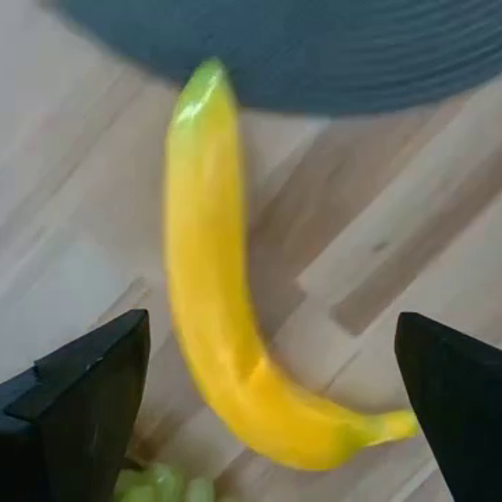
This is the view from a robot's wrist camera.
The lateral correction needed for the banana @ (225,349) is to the left.
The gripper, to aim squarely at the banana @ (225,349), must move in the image down.
